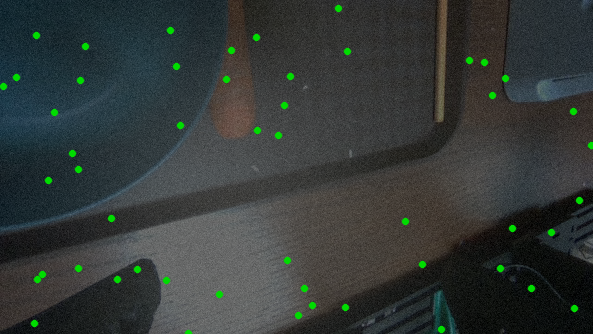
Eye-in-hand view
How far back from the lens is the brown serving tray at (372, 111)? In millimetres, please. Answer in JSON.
{"value_mm": 251}

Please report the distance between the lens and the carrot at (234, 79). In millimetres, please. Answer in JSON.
{"value_mm": 174}

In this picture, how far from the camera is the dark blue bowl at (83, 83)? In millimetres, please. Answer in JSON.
{"value_mm": 169}

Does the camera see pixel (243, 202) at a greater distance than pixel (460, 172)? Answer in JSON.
{"value": false}

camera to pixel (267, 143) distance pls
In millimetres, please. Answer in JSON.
{"value_mm": 221}

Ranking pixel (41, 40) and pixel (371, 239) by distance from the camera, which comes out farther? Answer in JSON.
{"value": "pixel (371, 239)"}

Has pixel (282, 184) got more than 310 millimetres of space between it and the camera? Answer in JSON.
{"value": false}

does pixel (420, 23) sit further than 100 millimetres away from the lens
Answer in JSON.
{"value": true}

